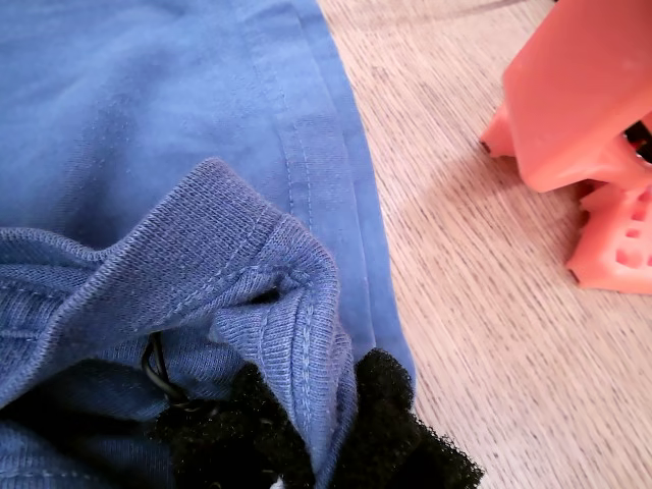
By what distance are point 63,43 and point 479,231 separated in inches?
6.23

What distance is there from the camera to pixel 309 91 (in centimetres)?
12.6

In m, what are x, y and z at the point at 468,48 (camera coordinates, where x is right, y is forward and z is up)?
(0.055, 0.139, 0.075)

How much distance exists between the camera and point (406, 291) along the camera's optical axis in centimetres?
11.0

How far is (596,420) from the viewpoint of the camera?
0.104 metres

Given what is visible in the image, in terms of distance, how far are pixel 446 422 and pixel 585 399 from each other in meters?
0.043

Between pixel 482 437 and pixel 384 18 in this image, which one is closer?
pixel 482 437

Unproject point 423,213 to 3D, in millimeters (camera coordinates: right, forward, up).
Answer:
(32, 118, 9)

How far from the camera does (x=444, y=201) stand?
0.394ft

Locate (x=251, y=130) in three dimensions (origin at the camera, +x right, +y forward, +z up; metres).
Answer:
(-0.026, 0.120, 0.037)

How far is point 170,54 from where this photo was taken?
12.8 centimetres

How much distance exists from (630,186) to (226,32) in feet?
0.470

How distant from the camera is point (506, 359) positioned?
107 millimetres

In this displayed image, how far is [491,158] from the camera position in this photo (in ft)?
0.415

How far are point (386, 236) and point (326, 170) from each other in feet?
0.096

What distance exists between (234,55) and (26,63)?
70 mm

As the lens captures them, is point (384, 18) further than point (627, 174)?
Yes

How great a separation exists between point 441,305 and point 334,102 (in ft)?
0.256

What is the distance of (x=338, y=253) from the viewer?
109 mm

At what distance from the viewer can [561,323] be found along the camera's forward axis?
0.364 feet
